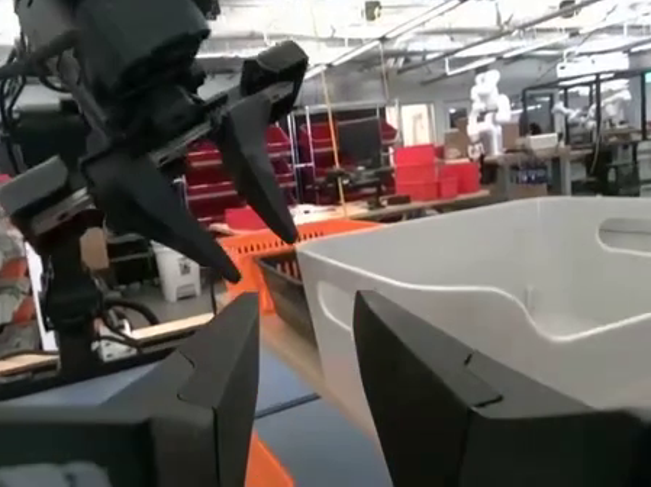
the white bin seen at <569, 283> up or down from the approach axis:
down
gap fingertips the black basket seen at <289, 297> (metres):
0.221
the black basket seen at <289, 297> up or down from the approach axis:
down
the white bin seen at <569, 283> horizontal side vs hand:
right
